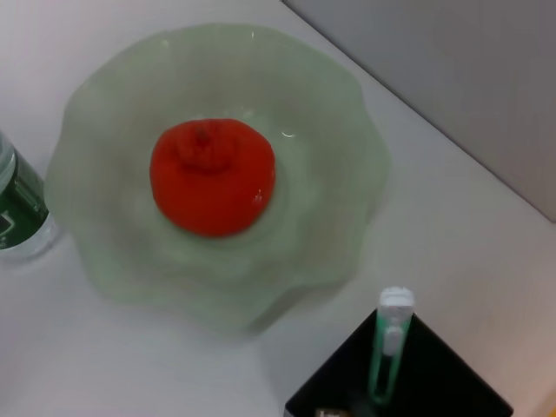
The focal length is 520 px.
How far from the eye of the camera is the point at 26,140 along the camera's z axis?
1.326 ft

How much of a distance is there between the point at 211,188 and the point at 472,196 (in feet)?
0.636

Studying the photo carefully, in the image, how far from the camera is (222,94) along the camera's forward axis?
0.399 meters

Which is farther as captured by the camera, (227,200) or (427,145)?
(427,145)

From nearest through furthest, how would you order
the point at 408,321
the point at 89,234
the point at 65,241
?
the point at 408,321 < the point at 89,234 < the point at 65,241

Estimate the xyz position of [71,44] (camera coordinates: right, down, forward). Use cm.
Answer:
(-17.7, -13.8, 44.3)

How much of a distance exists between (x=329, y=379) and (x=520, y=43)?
0.733ft

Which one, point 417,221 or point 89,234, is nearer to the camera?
point 89,234

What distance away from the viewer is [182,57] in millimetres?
378

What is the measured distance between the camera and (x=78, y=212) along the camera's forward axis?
13.00 inches

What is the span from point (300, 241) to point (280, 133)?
0.090 m

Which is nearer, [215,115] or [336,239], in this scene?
[336,239]

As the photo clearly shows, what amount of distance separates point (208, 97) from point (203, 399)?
0.702 ft

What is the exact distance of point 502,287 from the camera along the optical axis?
363 millimetres

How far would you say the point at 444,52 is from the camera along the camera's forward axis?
14.25 inches

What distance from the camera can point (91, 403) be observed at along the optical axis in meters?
0.328

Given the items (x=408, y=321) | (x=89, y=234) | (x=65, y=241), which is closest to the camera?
(x=408, y=321)

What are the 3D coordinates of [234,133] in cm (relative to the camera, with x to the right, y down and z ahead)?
(-3.1, -4.9, 33.3)

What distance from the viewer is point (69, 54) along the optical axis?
1.439 ft

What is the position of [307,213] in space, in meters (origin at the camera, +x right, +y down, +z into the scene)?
(0.017, 0.002, 0.376)

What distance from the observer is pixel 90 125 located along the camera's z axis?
35.4 centimetres

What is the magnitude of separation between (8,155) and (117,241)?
8.2cm

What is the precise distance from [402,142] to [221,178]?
0.155 metres
